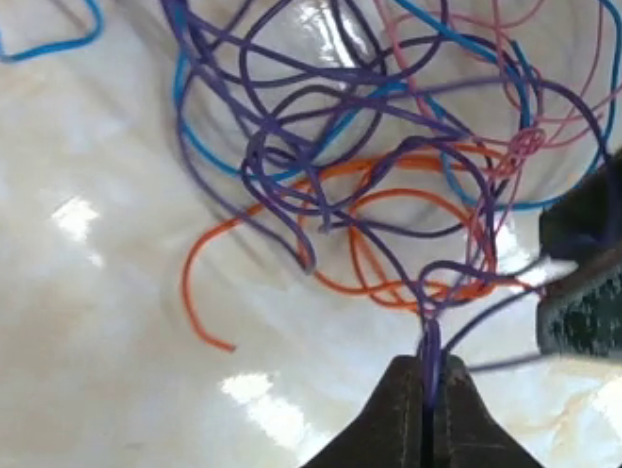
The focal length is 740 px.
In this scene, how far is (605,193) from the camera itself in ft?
0.50

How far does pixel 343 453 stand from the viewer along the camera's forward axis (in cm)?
9.3

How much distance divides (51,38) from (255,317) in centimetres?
8.9

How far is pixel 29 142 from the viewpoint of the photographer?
0.20 metres

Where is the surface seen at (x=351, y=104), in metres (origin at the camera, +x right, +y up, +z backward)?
(0.012, 0.037, -0.215)

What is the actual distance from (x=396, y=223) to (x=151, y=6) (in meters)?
0.09

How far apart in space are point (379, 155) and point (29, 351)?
0.11 metres

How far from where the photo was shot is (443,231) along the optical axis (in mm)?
224

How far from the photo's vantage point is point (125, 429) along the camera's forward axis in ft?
0.70

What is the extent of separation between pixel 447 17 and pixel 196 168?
85mm

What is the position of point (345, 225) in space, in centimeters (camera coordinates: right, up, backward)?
(1.1, 0.2, -21.8)

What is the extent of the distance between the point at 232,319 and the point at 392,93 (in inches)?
3.15

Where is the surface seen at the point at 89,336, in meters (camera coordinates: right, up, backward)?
(-0.059, -0.028, -0.208)

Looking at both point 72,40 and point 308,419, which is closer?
point 72,40

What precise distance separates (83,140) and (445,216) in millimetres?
103

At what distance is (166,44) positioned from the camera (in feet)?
0.67

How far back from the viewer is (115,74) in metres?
0.20

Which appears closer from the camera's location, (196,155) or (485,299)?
(196,155)

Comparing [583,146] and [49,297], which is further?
[583,146]

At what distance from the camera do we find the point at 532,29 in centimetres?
22.3

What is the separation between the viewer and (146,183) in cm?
20.7
